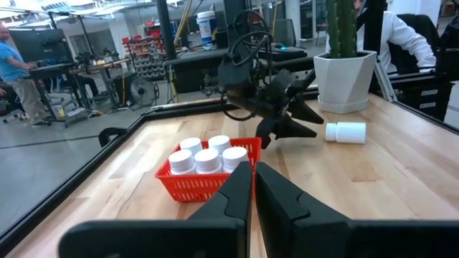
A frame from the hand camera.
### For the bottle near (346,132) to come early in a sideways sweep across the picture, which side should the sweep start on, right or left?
Right.

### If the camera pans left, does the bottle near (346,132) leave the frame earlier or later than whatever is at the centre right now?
Earlier.

